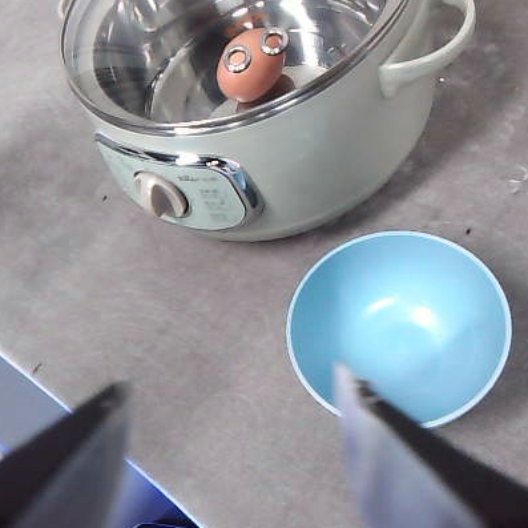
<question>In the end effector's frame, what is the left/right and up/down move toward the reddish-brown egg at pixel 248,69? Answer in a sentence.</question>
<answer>It needs 0.7 cm to the right and 5.6 cm up.</answer>
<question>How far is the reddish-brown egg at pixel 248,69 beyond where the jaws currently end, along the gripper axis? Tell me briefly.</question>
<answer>Around 33.5 cm forward.</answer>
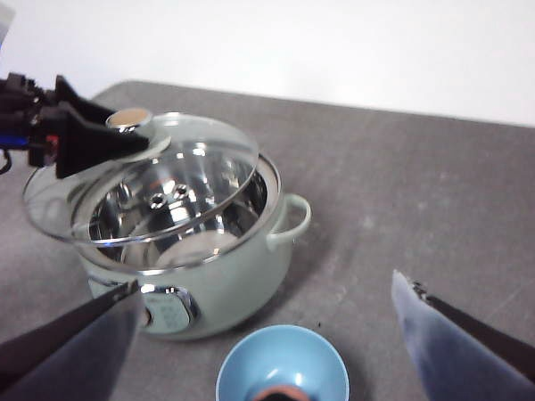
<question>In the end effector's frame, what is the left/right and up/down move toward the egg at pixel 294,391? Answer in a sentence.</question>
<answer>It needs 2.4 cm to the right and 23.4 cm down.</answer>
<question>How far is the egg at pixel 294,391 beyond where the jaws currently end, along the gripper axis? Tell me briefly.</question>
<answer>Around 19.0 cm forward.</answer>
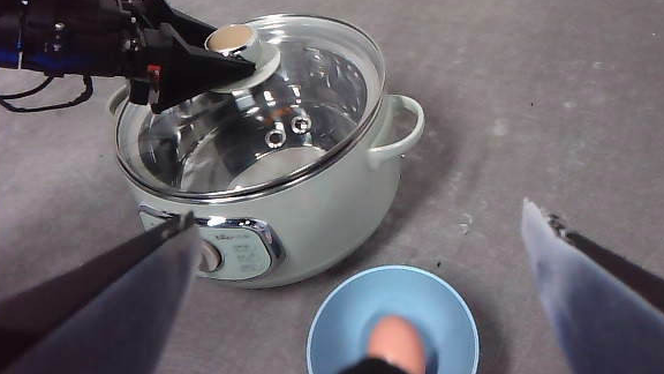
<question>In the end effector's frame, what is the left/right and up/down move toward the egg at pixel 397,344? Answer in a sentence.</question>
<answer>It needs 2.3 cm to the right and 21.1 cm down.</answer>
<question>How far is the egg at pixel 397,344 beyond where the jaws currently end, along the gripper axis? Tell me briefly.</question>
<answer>Around 17.8 cm forward.</answer>
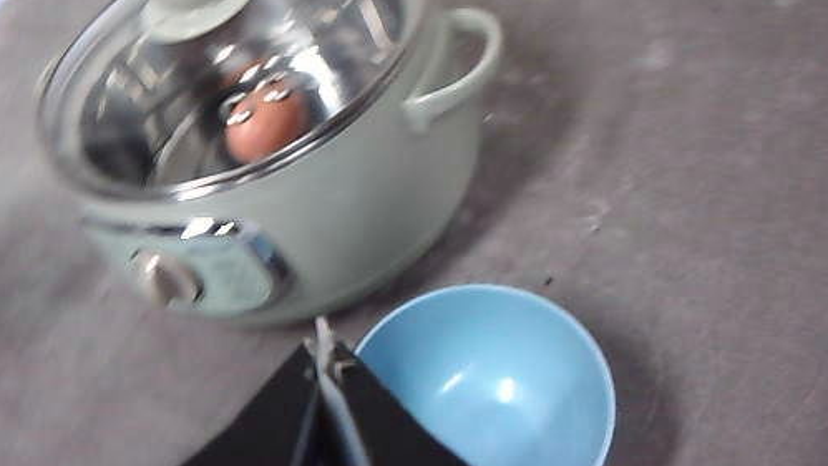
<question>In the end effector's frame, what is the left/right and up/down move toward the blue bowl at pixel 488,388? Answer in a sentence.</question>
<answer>It needs 8.3 cm to the right and 14.3 cm down.</answer>
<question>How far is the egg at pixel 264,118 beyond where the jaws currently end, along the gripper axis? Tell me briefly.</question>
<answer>Around 33.3 cm forward.</answer>
